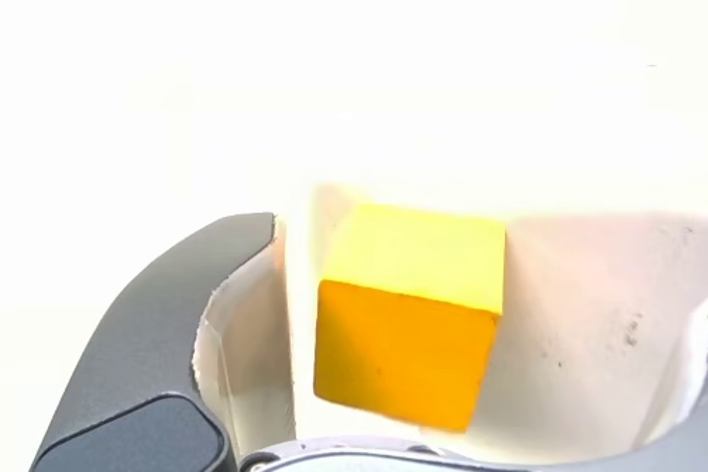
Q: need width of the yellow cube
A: approximately 3.9 cm
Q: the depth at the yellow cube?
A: approximately 12.3 cm
